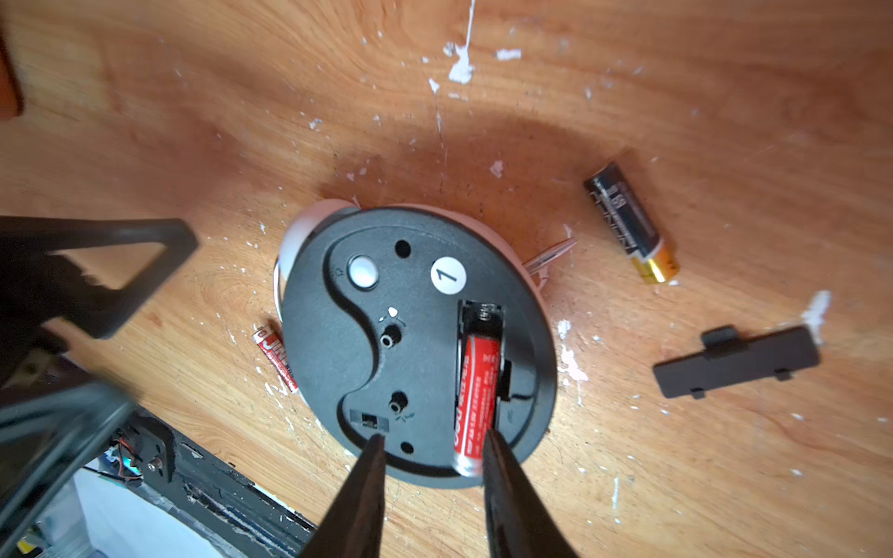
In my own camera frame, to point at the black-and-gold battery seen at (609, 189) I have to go up.
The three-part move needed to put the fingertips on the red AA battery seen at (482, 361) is 1.6 cm to the right, 1.0 cm up and 2.6 cm forward.
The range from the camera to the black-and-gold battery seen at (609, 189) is 12.2 cm.
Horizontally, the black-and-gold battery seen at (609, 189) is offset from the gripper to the right.
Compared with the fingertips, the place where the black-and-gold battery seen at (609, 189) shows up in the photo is higher.
